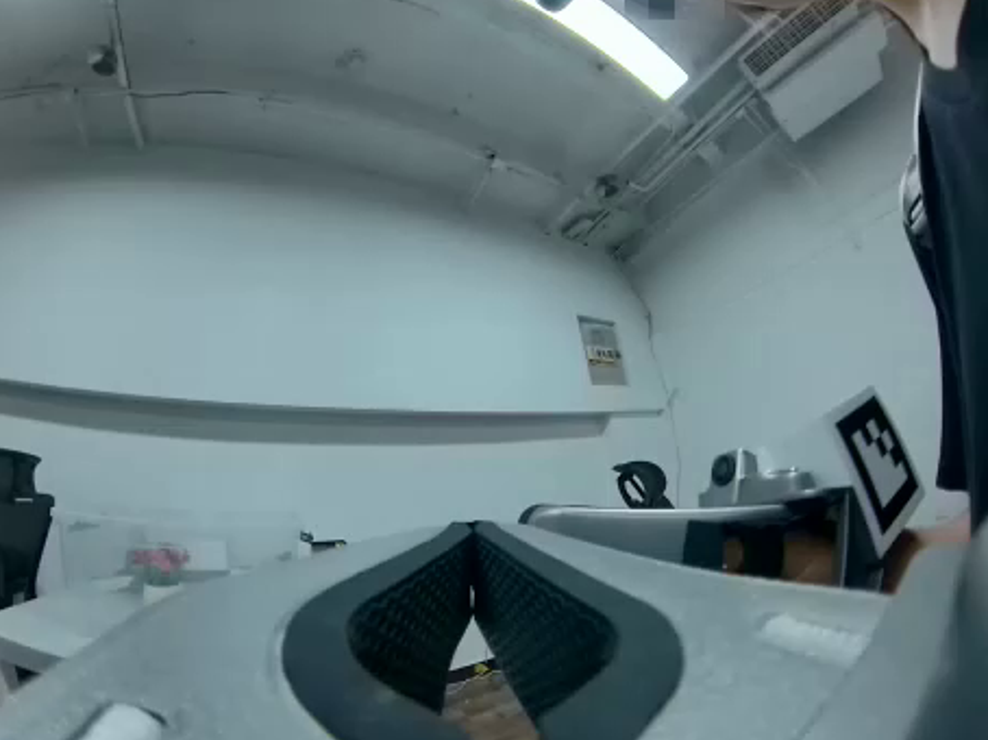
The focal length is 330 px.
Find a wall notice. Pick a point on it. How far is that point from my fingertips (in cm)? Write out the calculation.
Where the fingertips would meet: at (500, 512), depth: about 11.0 cm
Wall notice: at (601, 347), depth: about 236.8 cm
Ahead = object depth - fingertip depth = 236.8 - 11.0 = 225.8 cm
Right of the fingertips: about 91.1 cm
Down from the fingertips: about -15.3 cm
Straight-line distance = sqrt(ahead^2 + right^2 + down^2) = sqrt(225.8^2 + 91.1^2 + (-15.3)^2) = 244.0 cm
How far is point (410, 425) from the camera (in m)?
1.725
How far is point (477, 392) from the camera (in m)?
1.787
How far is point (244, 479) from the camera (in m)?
1.279
